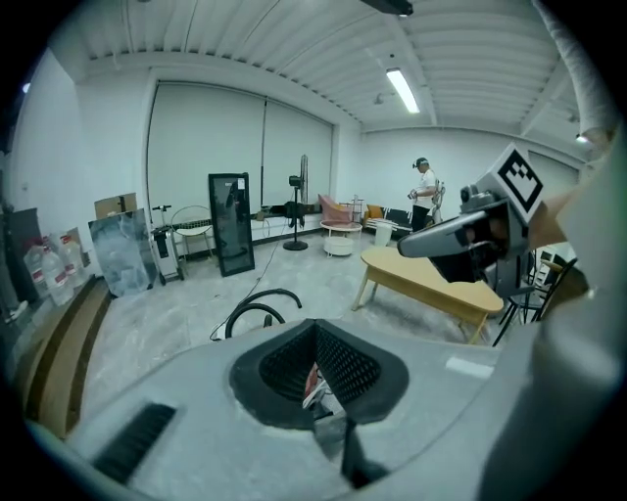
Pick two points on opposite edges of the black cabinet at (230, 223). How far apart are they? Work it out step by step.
Real size ≈ 38.0 cm
Opposite edges: (212, 225), (250, 222)
Size in the image = √((250 − 212)² + (225 − 222)²) = 38 px
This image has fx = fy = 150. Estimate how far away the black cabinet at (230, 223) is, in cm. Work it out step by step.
Distance = focal length × real size / size in the image = 150 × 38.0 / 38 = 150.0 cm
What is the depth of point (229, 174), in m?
1.233
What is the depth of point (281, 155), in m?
2.508
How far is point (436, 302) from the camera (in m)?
0.670
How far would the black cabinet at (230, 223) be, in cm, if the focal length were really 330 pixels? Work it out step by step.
Distance = focal length × real size / size in the image = 330 × 38.0 / 38 = 330.0 cm
